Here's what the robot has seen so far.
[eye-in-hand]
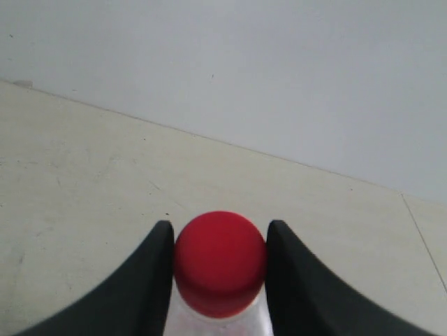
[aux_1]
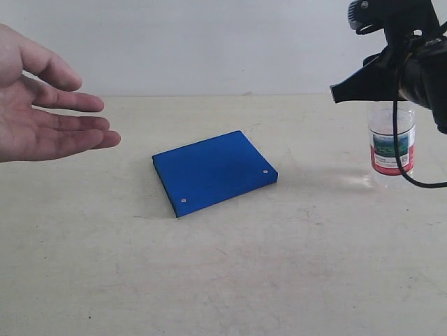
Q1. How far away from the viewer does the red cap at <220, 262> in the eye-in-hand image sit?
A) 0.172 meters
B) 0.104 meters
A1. B) 0.104 meters

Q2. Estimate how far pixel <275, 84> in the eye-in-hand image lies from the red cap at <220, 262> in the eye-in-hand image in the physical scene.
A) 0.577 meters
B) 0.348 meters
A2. B) 0.348 meters

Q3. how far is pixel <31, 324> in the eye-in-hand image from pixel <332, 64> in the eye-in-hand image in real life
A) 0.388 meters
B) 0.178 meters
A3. A) 0.388 meters

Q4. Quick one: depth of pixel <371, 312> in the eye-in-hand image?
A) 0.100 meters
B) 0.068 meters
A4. B) 0.068 meters

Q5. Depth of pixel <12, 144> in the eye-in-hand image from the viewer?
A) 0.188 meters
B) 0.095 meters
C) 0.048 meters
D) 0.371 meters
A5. D) 0.371 meters

